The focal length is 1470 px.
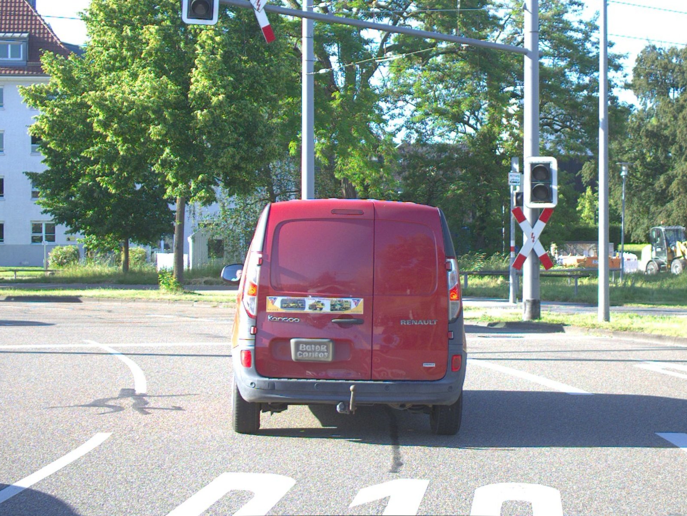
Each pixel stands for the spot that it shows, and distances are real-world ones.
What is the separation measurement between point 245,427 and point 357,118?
34211 millimetres

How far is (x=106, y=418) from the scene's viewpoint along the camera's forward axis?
39.5 feet

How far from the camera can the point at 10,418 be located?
12093 mm

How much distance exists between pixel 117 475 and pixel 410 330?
2.35m

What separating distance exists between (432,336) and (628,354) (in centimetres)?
1080

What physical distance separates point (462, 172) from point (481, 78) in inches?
174

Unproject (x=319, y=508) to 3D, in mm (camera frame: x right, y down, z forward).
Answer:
(-137, 1404, 8318)

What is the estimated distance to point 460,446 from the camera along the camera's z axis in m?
10.7

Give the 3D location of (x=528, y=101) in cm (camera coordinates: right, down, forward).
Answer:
(683, -572, 5419)

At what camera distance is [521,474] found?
31.4ft

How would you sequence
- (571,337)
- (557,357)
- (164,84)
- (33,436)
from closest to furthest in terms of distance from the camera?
(33,436) < (557,357) < (571,337) < (164,84)

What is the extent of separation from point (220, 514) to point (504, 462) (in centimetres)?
266

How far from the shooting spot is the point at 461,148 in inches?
2196

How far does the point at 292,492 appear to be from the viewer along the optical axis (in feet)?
28.8

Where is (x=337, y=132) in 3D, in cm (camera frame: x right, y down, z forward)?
(-18, -371, 4368)

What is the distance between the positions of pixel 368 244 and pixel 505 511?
8.69 feet

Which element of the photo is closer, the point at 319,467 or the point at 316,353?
the point at 319,467

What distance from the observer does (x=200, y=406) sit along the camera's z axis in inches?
514

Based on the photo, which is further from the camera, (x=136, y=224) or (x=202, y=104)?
(x=136, y=224)

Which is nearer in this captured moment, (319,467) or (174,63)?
(319,467)

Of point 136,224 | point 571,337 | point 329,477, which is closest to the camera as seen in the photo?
point 329,477

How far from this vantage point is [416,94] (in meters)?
57.0

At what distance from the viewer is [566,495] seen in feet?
28.6
